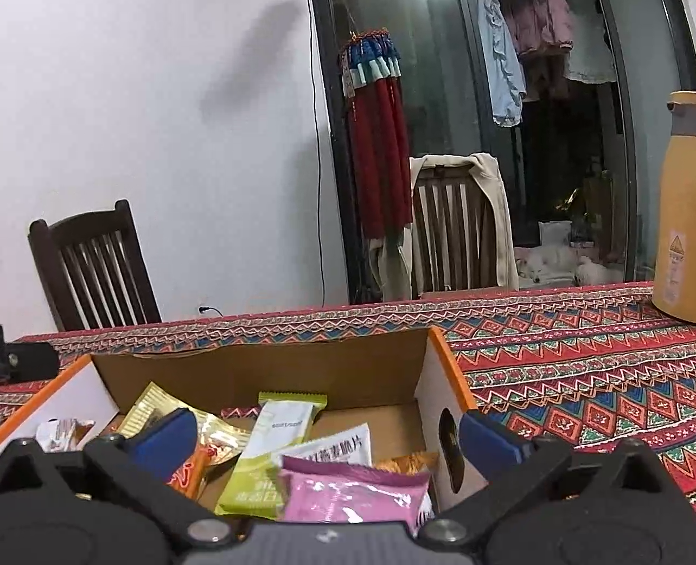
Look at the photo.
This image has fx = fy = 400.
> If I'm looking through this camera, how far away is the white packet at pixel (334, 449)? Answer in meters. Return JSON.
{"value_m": 0.23}
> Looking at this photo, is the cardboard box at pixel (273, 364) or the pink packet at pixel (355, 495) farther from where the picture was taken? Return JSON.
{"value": "cardboard box"}
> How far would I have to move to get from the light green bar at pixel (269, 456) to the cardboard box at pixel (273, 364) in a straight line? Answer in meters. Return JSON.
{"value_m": 0.09}
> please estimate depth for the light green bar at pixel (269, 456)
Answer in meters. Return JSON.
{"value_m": 0.25}
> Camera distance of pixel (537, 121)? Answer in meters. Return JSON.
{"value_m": 3.06}
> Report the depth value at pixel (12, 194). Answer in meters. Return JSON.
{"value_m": 0.64}
